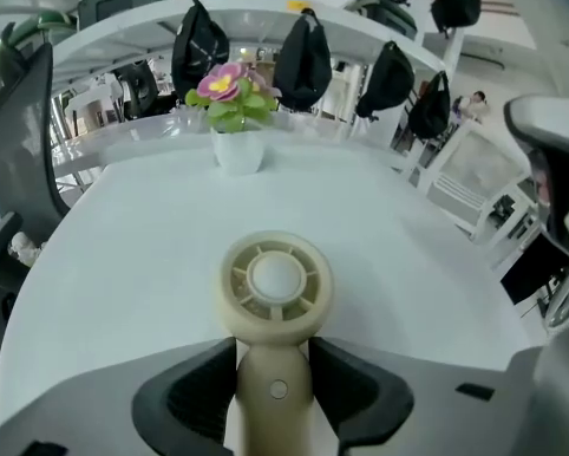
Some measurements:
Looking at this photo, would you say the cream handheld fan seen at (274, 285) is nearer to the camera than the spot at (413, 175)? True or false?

true

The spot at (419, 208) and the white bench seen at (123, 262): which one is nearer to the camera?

white bench seen at (123, 262)

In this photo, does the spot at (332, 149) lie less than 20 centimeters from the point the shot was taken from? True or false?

false

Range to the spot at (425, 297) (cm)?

14.8

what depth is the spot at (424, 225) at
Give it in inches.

9.6

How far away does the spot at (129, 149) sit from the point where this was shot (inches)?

17.0

